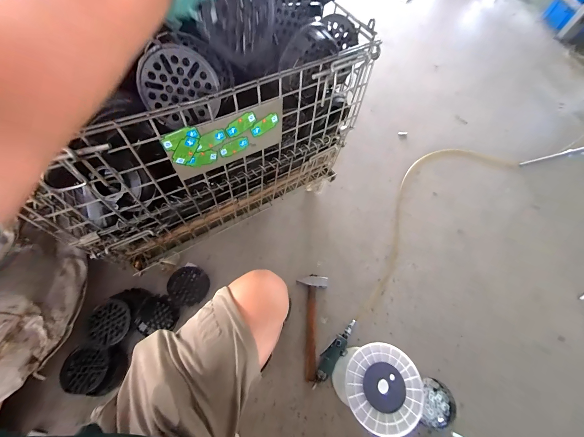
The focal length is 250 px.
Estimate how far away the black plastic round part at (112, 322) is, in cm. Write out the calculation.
Edge pixels: (109, 298), (109, 347)
Real size across the line of sight ≈ 14.9 cm
Size in pixels = 347 - 298 = 49 px
Depth = focal length · real size / size in pixels = 250 · 14.9 / 49 = 76.0 cm
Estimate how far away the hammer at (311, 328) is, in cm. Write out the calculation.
Edge pixels: (311, 274), (311, 381)
Real size across the line of sight ≈ 37.5 cm
Size in pixels = 381 - 274 = 107 px
Depth = focal length · real size / size in pixels = 250 · 37.5 / 107 = 87.6 cm
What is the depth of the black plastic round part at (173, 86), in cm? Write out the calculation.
Edge pixels: (172, 42), (172, 130)
Real size across the line of sight ≈ 15.6 cm
Size in pixels = 130 - 42 = 88 px
Depth = focal length · real size / size in pixels = 250 · 15.6 / 88 = 44.3 cm
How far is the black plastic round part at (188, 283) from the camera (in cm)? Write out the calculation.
Edge pixels: (166, 286), (210, 286)
Real size across the line of sight ≈ 15.5 cm
Size in pixels = 210 - 166 = 44 px
Depth = focal length · real size / size in pixels = 250 · 15.5 / 44 = 88.1 cm
